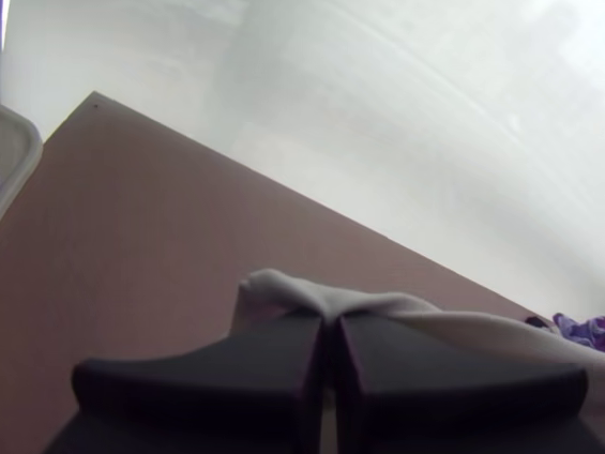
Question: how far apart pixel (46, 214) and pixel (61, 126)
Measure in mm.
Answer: 138 mm

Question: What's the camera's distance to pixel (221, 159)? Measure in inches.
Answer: 20.2 in

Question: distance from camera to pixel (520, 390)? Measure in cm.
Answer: 3.6 cm

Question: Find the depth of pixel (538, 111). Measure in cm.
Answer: 49.0 cm

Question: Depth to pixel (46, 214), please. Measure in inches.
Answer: 13.6 in

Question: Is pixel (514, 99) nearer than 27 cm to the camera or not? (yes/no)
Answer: no

